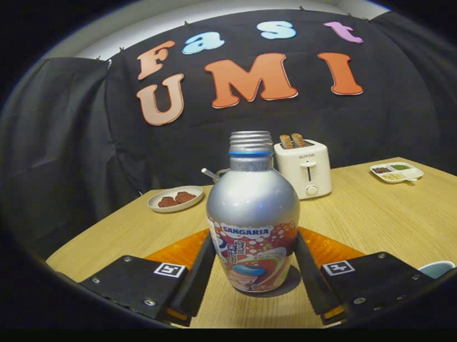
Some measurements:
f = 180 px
* **the bottle - width:** 2.3 in.
